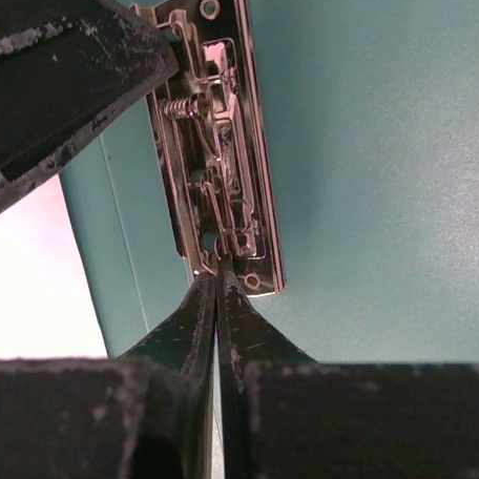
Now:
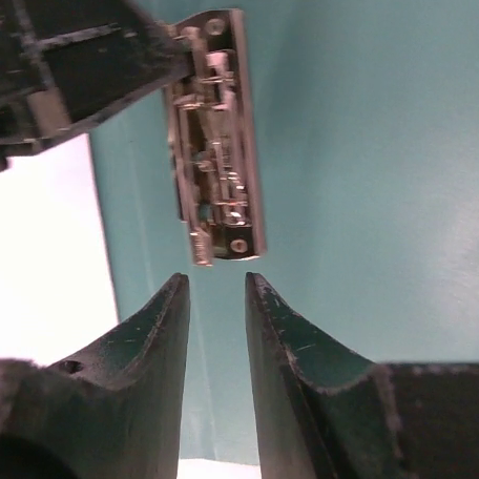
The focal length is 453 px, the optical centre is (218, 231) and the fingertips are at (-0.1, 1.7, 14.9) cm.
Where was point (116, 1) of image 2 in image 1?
out of view
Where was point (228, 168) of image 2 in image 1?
[234, 189]
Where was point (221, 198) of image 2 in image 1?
[226, 225]
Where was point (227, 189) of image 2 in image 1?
[234, 215]
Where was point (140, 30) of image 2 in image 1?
[105, 22]
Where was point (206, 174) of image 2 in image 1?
[208, 198]
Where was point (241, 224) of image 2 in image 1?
[252, 256]
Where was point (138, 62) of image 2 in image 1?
[109, 66]
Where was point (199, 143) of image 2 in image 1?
[196, 159]
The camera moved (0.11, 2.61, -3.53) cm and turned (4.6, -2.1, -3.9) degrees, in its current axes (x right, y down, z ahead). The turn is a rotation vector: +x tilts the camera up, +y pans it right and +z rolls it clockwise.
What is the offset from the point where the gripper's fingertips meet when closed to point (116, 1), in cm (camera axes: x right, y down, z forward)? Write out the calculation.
In image 1: out of view, so can't triangulate
Estimated depth ≈ 14.4 cm
Right of the camera = (x − centre x) × depth / focal length = (116 − 218) × 14.4 / 453 = -3.2 cm
Down from the camera = (y − centre y) × depth / focal length = (1 − 231) × 14.4 / 453 = -7.3 cm
Offset = (right, down, depth) − fingertips = (-3.2, -7.3, 14.4) − (-0.1, 1.7, 14.9) = (-3.1, -9.0, -0.5) cm
Would the fingertips close on that exact spot? no
